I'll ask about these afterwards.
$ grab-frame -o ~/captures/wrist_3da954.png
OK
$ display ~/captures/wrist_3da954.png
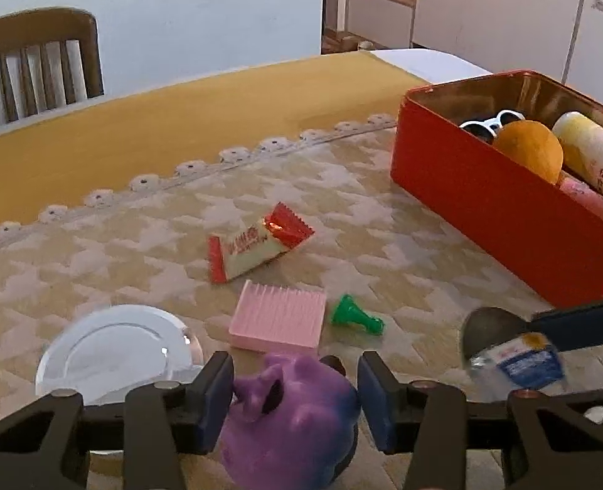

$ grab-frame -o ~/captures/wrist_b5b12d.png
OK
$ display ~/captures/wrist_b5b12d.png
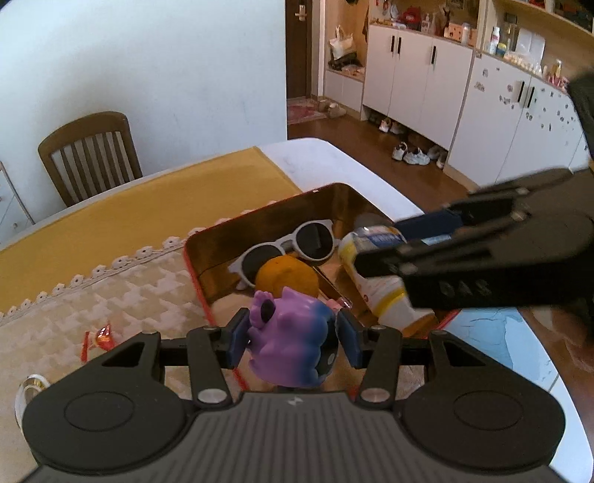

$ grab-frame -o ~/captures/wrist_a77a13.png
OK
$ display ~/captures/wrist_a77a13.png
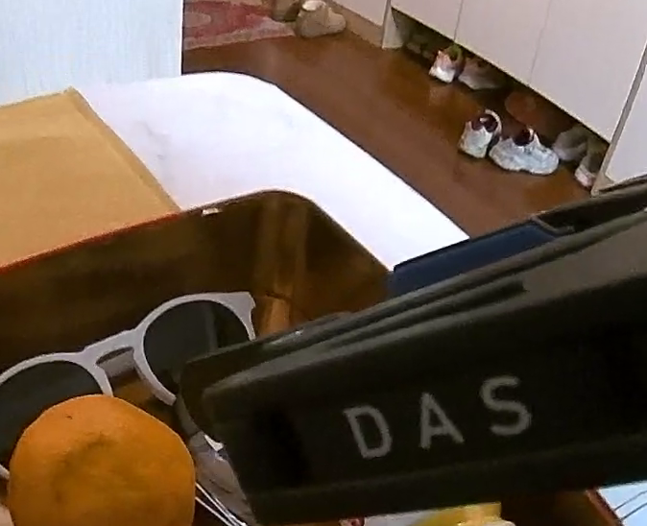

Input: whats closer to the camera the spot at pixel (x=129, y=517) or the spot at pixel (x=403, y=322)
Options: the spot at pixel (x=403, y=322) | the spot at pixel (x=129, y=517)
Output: the spot at pixel (x=403, y=322)
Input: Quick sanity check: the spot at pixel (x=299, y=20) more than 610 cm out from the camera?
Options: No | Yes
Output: No
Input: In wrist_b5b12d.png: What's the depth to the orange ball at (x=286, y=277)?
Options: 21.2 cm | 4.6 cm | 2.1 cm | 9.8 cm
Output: 21.2 cm
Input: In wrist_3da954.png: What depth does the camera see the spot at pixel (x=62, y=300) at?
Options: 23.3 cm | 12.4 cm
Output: 23.3 cm
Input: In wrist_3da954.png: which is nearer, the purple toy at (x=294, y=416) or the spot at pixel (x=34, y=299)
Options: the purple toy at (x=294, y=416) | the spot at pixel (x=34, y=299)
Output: the purple toy at (x=294, y=416)
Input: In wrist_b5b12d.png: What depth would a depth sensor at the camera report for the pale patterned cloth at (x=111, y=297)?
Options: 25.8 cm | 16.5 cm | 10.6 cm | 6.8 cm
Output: 25.8 cm
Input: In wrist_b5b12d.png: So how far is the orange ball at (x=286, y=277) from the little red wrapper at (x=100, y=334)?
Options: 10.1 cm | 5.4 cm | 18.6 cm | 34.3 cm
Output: 18.6 cm
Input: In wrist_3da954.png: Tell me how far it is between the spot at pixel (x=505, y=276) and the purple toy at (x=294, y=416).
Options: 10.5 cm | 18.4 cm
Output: 18.4 cm
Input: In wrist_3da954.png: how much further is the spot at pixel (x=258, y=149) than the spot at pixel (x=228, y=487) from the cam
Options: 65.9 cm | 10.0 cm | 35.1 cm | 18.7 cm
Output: 18.7 cm
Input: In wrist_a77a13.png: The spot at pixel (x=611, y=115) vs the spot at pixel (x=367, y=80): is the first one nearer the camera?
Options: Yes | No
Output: Yes
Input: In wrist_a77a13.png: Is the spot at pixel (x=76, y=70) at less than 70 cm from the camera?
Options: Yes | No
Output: No
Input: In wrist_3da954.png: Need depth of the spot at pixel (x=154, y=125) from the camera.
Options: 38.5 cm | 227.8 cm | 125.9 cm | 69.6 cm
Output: 38.5 cm
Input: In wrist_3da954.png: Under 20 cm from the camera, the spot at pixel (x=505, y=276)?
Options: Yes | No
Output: No
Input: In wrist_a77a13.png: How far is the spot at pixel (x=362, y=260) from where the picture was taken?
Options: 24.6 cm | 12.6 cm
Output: 24.6 cm
